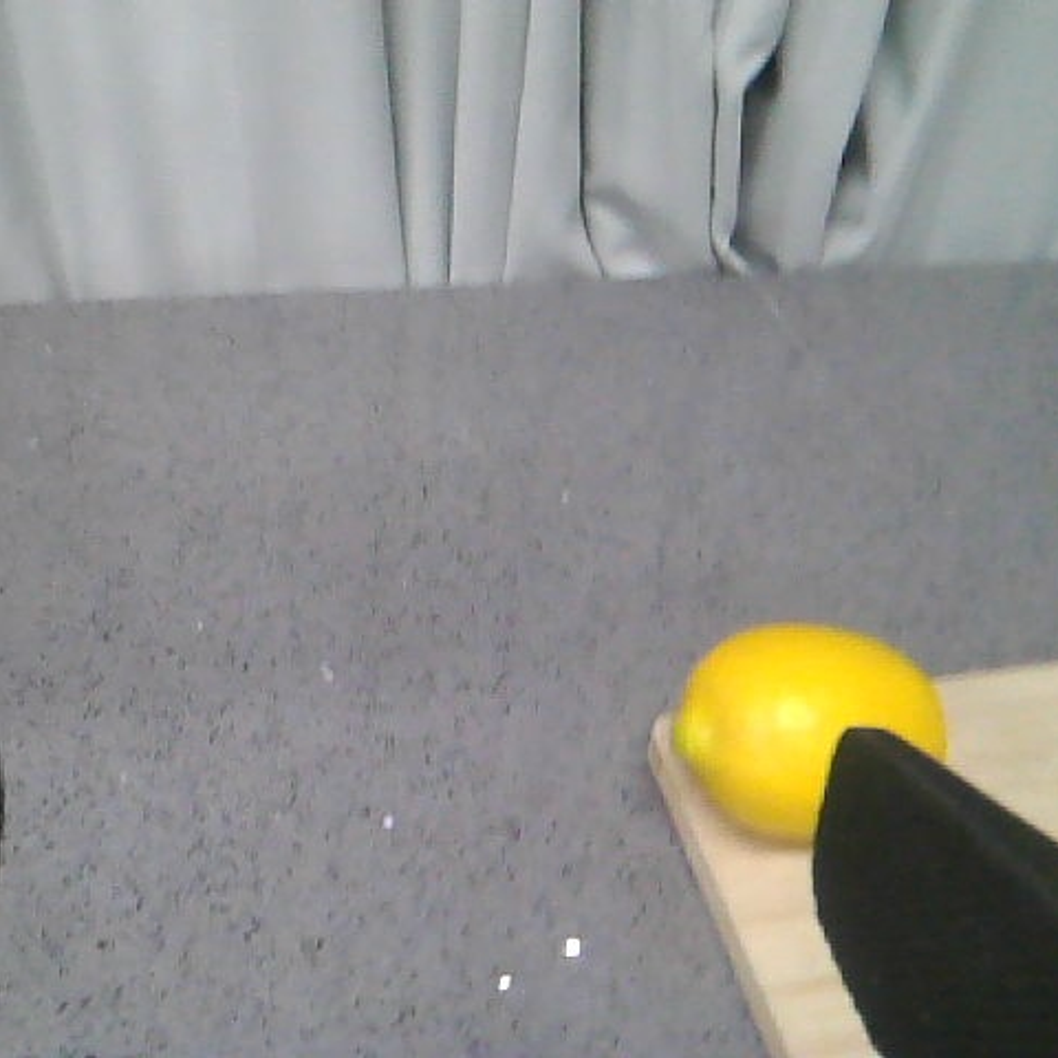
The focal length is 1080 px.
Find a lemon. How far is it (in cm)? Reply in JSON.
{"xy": [768, 706], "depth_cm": 31.8}
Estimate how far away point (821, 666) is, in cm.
32.3
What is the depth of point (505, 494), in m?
0.504
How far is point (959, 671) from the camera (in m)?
0.429
